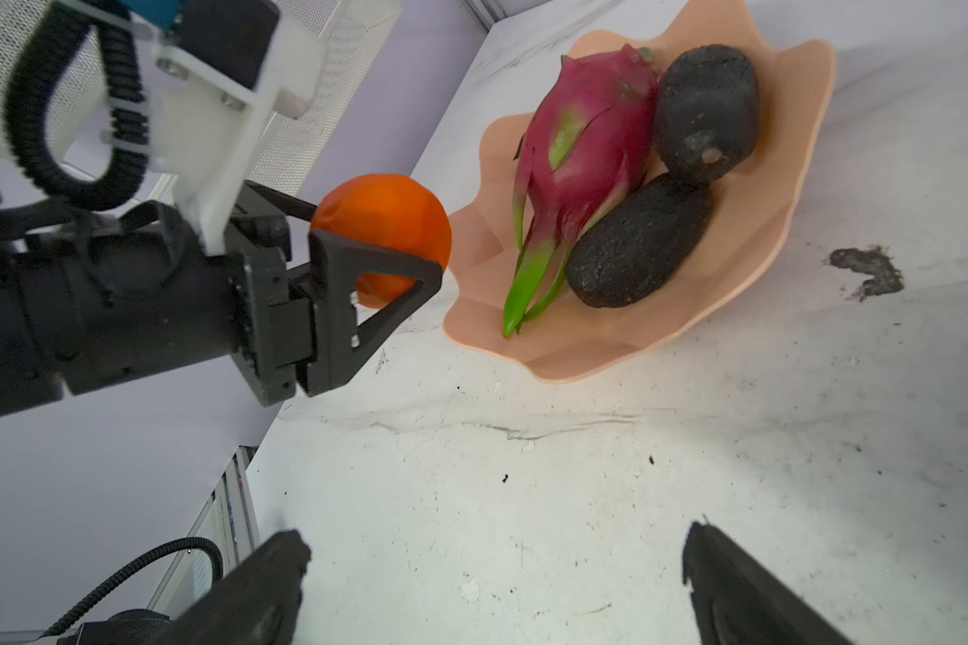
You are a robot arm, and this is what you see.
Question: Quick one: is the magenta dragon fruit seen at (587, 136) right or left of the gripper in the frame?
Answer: right

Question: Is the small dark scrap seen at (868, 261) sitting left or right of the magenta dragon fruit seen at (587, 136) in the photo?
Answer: right

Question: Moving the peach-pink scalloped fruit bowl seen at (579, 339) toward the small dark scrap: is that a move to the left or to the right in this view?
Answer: right

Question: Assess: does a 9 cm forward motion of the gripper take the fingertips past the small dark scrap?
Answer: No

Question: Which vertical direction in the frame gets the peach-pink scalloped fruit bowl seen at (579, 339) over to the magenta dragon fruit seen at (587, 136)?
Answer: up

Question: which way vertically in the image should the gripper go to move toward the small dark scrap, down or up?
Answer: up

